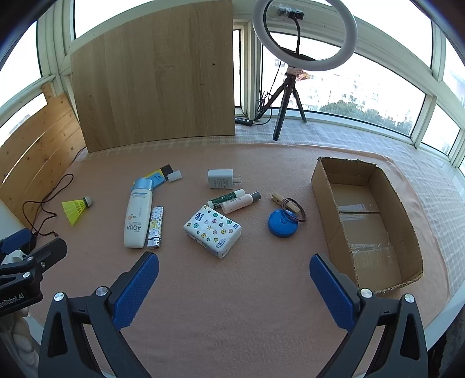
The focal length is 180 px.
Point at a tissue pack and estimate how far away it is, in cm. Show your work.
Location: (212, 230)
Edges: (193, 214), (234, 244)
Size in pixels = sqrt((234 - 193)^2 + (244 - 214)^2) = 51 px
Real size: about 7.8 cm
Distance = focal length * real size / size in pixels = 180 * 7.8 / 51 = 27.5 cm
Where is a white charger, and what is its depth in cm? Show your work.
Location: (221, 179)
Edges: (224, 169), (224, 188)
Size in pixels = 188 - 169 = 19 px
Real size: about 3.8 cm
Distance = focal length * real size / size in pixels = 180 * 3.8 / 19 = 36.0 cm
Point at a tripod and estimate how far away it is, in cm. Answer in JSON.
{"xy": [289, 83], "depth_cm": 40.2}
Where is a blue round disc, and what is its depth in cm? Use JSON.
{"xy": [283, 223], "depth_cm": 28.2}
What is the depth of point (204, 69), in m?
0.362
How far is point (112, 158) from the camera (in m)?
0.453
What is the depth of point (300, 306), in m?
0.207
